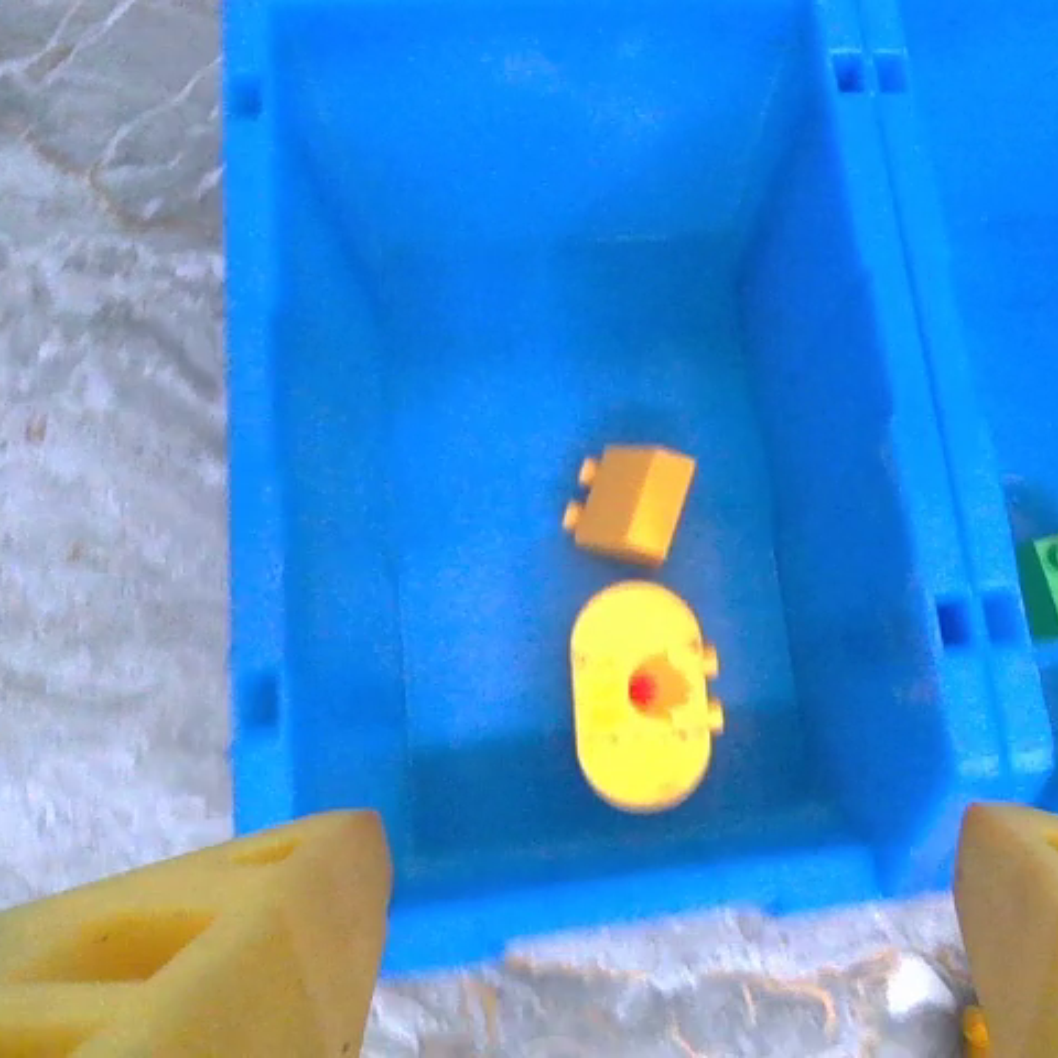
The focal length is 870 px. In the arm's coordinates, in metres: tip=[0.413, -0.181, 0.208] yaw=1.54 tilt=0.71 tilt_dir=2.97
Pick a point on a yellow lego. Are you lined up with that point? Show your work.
Yellow lego: pixel (649, 717)
Where the gripper would land, going straight down: (605, 796)
Error right in the picture: about 0.012 m
Error up in the picture: about 0.021 m
Picture right, in the arm's axes = (cos(yaw), sin(yaw)) = (cos(1.54), sin(1.54)) = (0.031, 1.000)
Picture up, in the arm's axes = (-sin(yaw), cos(yaw)) = (-1.000, 0.031)
Move = error right * picture right + error up * picture up = 0.012 * (0.031, 1.000) + 0.021 * (-1.000, 0.031) = (-0.021, 0.013) m
New position = tip + move = (0.413, -0.181) + (-0.021, 0.013) = (0.392, -0.168) m
Length of the move = sqrt((-0.021)^2 + 0.013^2) = 0.025 m
Lined up (within 0.02 m)? 0.025 >= 0.02, so no
